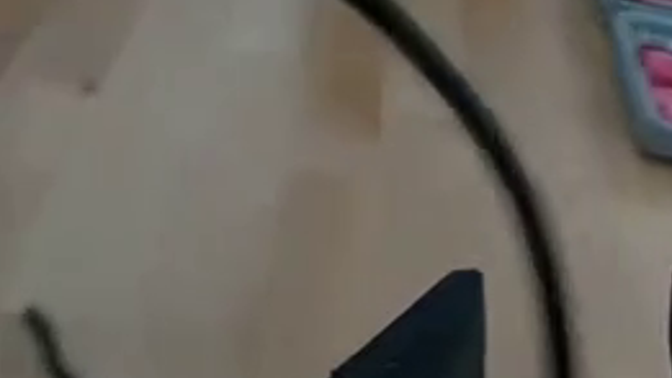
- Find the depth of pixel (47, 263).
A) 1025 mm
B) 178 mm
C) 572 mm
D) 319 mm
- D
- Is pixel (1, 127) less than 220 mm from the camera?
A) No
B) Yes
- A
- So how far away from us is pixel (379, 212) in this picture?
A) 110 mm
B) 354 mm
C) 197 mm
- B
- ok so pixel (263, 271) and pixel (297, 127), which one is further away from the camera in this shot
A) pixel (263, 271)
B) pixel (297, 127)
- B
